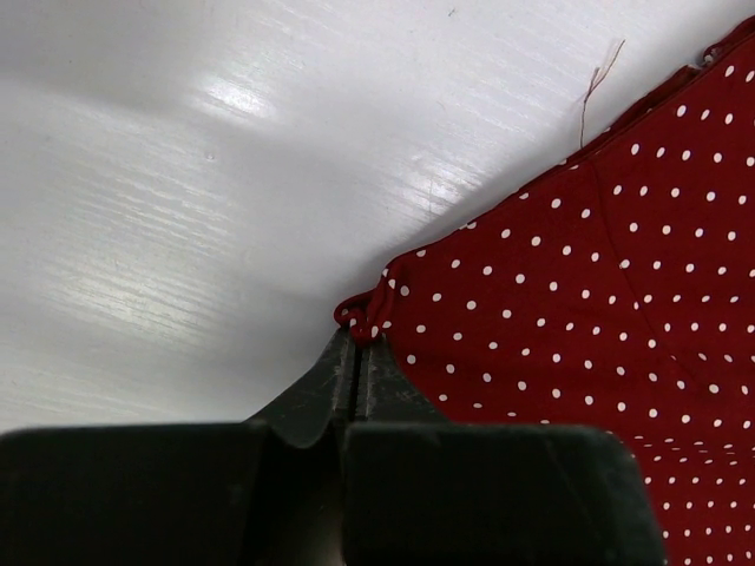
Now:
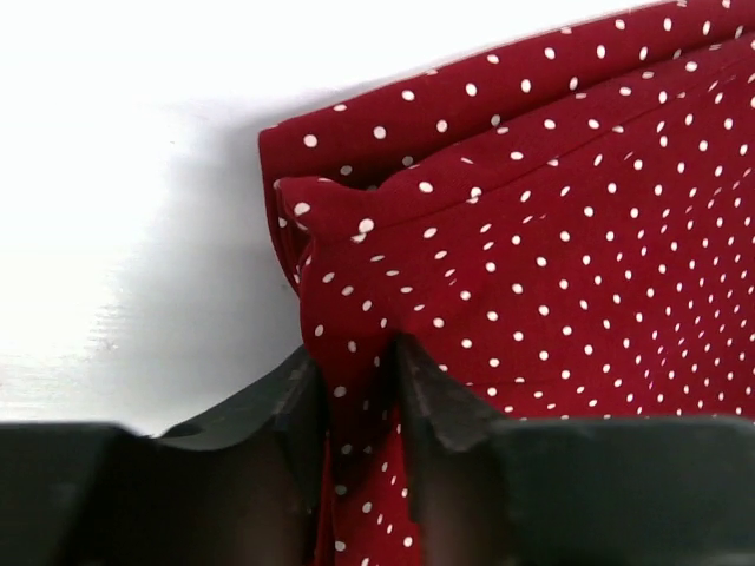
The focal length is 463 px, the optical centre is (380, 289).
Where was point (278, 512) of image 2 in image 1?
on the gripper
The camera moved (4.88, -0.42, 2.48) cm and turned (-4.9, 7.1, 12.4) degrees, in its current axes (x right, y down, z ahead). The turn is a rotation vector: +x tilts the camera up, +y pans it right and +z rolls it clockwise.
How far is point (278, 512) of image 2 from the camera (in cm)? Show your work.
Match in image 1: it moves with the camera, so can't triangulate
Estimated depth ≈ 7.5 cm
